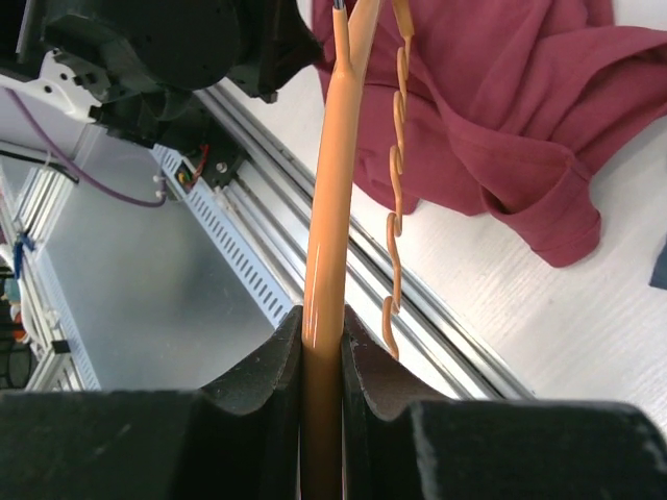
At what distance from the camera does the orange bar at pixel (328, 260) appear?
11.1 centimeters

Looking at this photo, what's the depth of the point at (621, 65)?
26.9 centimeters

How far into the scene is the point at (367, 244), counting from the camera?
40.6 centimeters

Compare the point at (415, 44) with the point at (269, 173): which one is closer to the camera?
the point at (415, 44)

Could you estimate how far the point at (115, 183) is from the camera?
69.0 centimeters

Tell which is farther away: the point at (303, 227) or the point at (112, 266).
the point at (112, 266)

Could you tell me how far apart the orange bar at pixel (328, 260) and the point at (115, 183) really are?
69.8 centimeters

